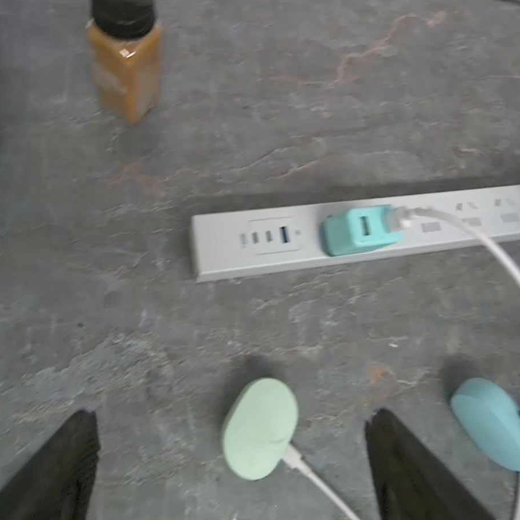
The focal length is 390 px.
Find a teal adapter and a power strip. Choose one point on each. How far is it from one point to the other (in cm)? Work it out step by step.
Teal adapter: at (353, 233), depth ≈ 25.8 cm
Power strip: at (246, 242), depth ≈ 29.1 cm
Difference in the image plane ≈ 7.1 cm
Depth difference = 29.1 - 25.8 = 3.3 cm
Distance = √(difference in the image plane² + depth difference²) = √(7.1² + 3.3²) = 7.8 cm
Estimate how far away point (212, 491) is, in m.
0.259
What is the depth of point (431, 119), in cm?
40.7
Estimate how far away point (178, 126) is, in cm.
35.0
